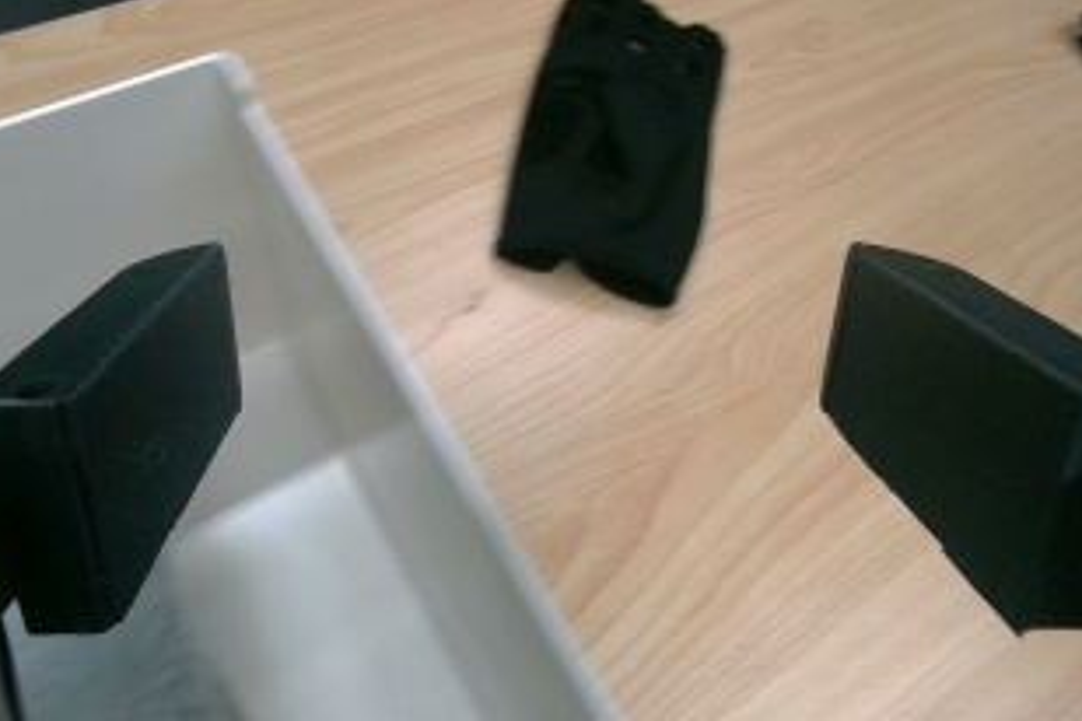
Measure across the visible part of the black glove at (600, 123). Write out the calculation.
Physical size ≈ 9.1 cm
Edge pixels: (529, 103), (704, 153)
Size in the image = √((704 − 529)² + (153 − 103)²) = 182 px
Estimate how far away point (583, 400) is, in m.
0.314
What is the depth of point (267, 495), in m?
0.275
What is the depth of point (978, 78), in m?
0.448
